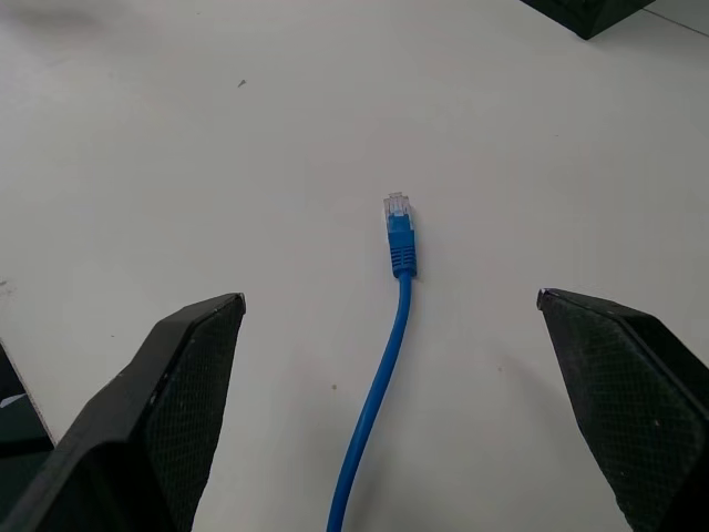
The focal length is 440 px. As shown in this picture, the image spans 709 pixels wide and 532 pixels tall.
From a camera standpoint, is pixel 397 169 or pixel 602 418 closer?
pixel 602 418

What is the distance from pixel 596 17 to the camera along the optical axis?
256 mm

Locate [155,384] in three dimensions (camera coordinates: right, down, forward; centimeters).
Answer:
(-2.8, 1.7, 6.2)

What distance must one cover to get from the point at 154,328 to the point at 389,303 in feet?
0.35

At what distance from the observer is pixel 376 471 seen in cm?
13.3

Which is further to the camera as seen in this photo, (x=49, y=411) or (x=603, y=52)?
(x=603, y=52)

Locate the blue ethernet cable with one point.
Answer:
[400,313]

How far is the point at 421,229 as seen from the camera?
0.630 ft

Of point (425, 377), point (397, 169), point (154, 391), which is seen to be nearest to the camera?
point (154, 391)

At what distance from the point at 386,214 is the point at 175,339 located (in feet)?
0.43

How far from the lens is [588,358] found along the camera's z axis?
83mm

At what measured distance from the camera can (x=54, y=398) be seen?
0.16 m

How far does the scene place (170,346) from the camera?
70 millimetres

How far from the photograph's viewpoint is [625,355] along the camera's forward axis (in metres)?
0.07

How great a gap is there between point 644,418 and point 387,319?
10.4 cm

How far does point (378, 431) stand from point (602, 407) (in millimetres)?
76

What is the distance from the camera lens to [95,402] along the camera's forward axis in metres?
0.06

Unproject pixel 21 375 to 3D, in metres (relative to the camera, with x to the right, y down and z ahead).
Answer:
(-0.127, 0.042, 0.167)
